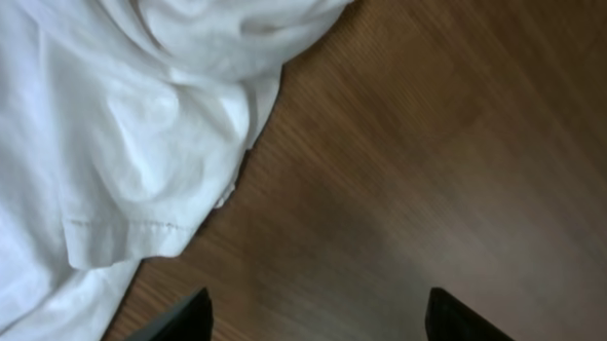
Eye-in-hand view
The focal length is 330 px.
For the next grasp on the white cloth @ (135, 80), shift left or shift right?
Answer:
left
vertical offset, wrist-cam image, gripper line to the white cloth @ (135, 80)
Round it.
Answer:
2 inches up
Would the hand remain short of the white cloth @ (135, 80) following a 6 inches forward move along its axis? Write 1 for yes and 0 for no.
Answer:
0
